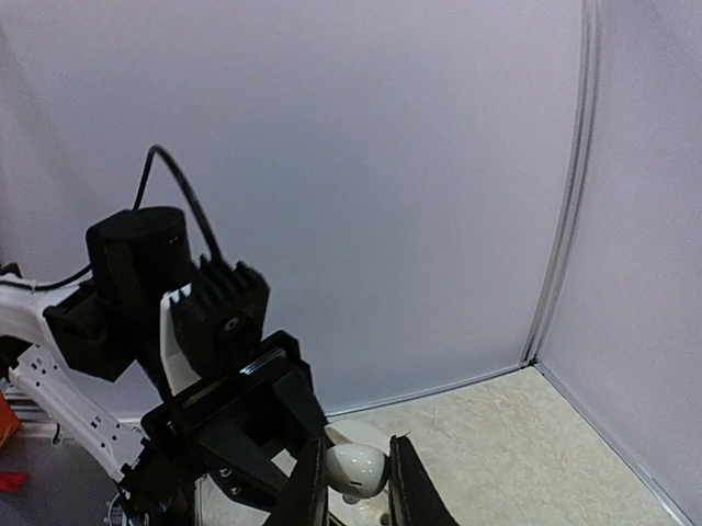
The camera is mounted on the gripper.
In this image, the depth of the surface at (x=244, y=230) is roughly 20.2 in.
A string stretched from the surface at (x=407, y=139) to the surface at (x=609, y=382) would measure 23.1 in.
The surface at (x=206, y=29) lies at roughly 15.2 in from the camera.
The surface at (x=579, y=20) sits 20.1 in from the camera.
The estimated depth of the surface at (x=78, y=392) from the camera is 13.7 in.
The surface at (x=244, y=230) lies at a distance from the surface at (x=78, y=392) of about 12.4 in.
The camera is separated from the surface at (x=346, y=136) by 19.7 in.
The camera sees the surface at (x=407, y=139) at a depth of 20.7 in.
